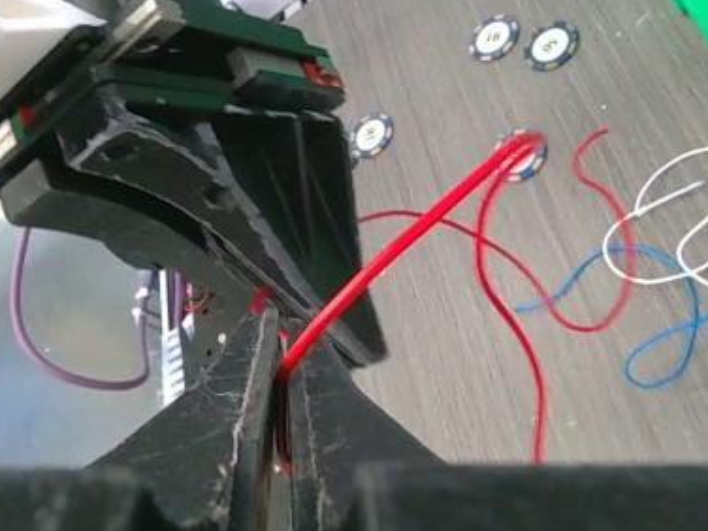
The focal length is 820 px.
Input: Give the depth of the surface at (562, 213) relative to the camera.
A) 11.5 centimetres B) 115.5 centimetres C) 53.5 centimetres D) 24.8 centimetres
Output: C)
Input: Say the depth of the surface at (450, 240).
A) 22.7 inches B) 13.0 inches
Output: A)
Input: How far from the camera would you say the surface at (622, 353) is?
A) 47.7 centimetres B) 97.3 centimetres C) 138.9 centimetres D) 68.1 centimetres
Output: A)
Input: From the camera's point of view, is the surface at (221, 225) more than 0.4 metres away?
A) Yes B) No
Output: B)
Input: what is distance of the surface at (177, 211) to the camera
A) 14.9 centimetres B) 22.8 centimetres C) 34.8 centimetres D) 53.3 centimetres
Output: B)
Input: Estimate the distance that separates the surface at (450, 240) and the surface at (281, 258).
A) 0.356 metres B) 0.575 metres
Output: A)
